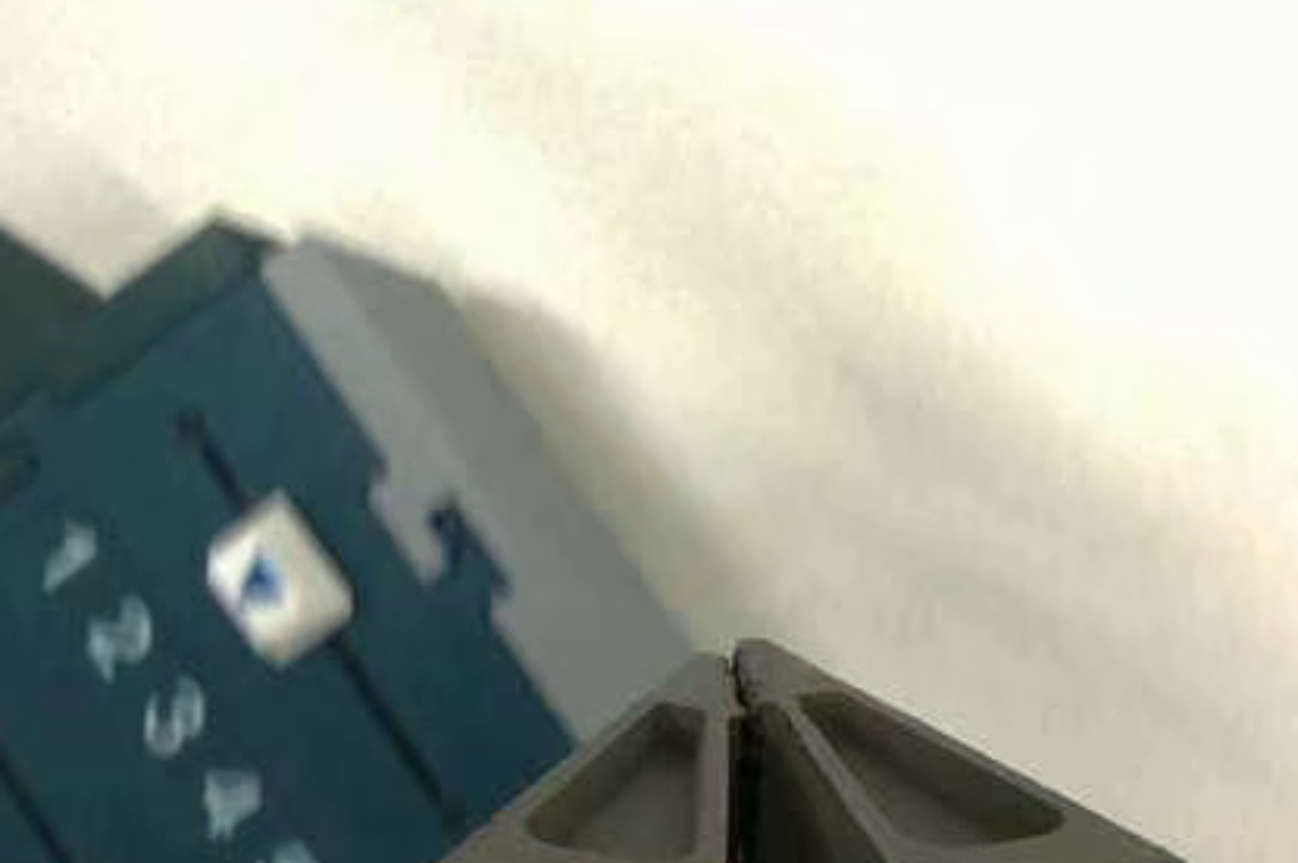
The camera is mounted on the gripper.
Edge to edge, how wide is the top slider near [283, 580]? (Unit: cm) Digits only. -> 1.7
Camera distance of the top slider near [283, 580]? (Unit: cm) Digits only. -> 19.7
